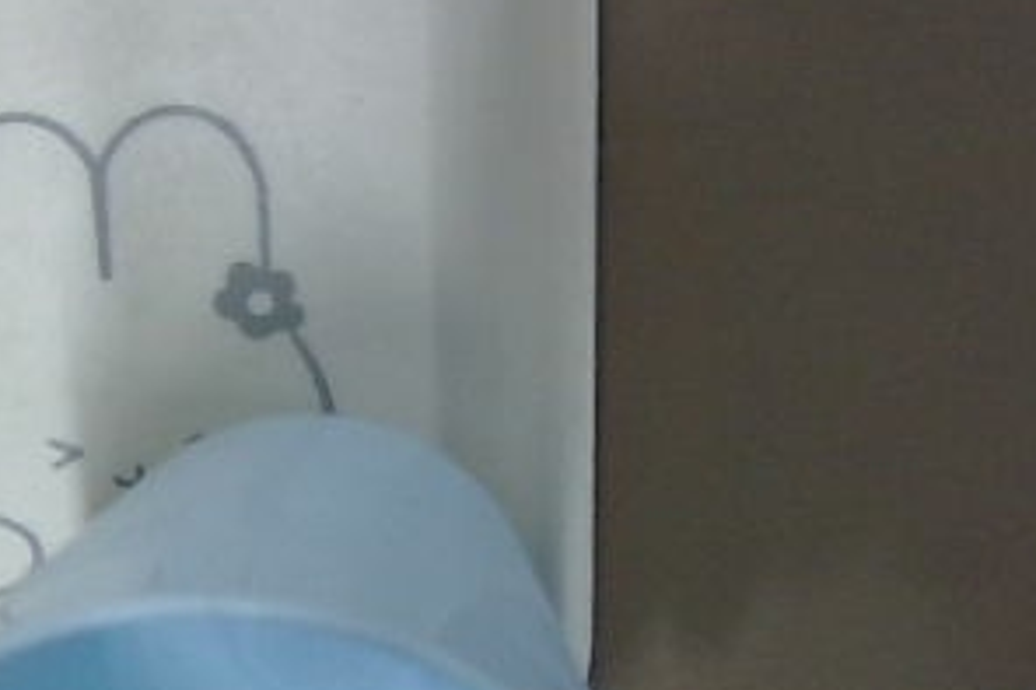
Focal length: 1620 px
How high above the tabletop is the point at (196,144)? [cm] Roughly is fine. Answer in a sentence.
The point at (196,144) is 0 cm above the tabletop.
